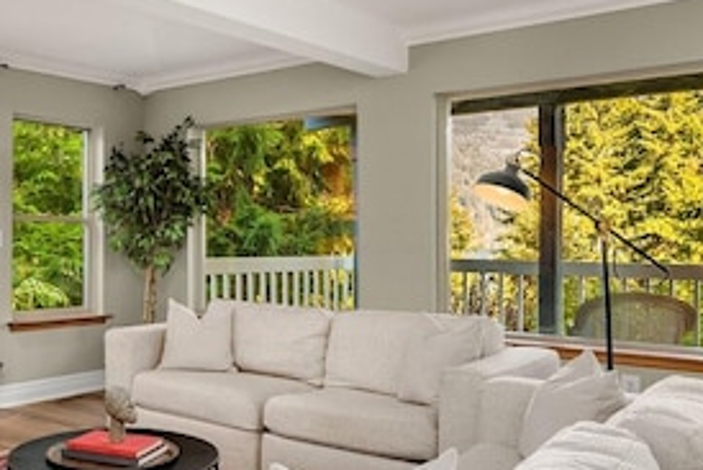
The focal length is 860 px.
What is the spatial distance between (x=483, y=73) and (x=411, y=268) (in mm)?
1214

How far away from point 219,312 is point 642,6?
8.77 ft

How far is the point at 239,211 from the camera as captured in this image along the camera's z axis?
265 inches

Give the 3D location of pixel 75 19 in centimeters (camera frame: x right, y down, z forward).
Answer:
(-157, -124, 469)

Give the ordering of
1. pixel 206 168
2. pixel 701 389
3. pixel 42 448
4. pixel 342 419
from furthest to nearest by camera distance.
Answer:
1. pixel 206 168
2. pixel 342 419
3. pixel 42 448
4. pixel 701 389

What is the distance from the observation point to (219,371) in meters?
4.49

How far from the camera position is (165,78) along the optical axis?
21.0 feet

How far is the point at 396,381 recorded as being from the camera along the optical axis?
4.07 meters

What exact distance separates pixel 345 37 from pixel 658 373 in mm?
2348

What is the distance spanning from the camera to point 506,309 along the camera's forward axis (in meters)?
5.58

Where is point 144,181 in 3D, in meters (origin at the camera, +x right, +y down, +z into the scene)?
(-1.47, -0.38, 5.98)

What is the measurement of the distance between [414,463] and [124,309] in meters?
3.50

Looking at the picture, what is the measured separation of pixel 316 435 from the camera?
382 cm

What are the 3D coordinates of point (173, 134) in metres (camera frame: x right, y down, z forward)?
(-1.33, -0.75, 6.30)

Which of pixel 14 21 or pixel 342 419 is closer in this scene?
pixel 342 419

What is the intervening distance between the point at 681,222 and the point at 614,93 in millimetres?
808

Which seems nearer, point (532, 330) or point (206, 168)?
point (532, 330)

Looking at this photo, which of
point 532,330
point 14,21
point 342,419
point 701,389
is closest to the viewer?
point 701,389

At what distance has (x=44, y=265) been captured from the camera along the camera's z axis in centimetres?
592

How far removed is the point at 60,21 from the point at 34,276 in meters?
1.98

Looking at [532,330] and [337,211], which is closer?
[532,330]

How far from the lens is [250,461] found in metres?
3.98

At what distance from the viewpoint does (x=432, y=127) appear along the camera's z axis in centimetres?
534
